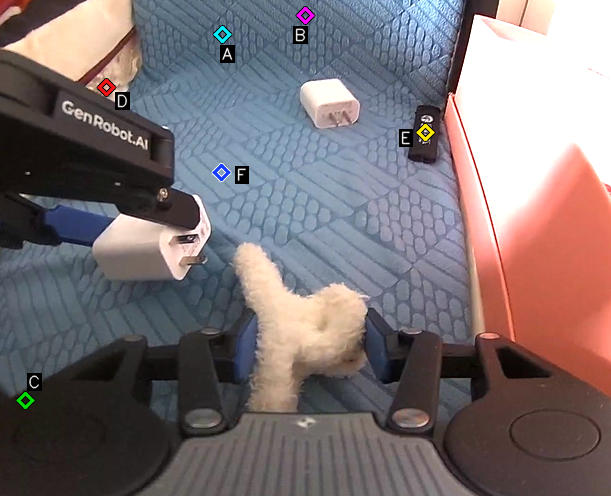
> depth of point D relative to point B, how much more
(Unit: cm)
7 cm
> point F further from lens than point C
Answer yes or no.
yes
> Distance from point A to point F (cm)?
14 cm
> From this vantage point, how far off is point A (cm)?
30 cm
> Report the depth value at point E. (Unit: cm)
29 cm
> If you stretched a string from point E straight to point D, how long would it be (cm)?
35 cm
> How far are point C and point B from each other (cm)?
33 cm
